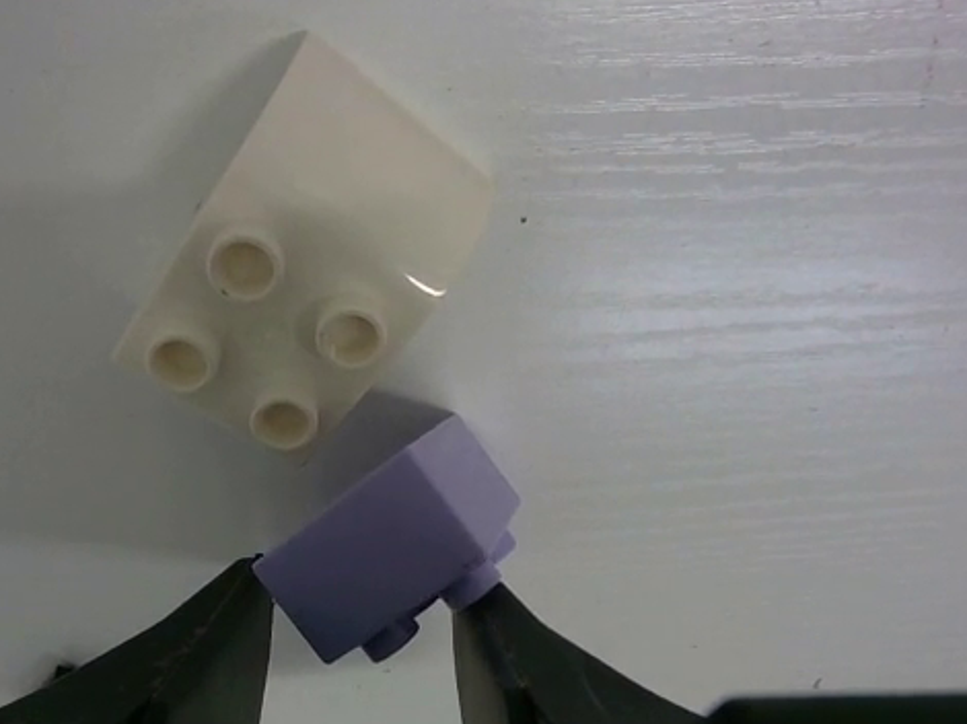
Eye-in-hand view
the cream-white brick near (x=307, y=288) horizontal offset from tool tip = 0.5 cm to the left
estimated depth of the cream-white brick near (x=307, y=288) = 10.5 cm
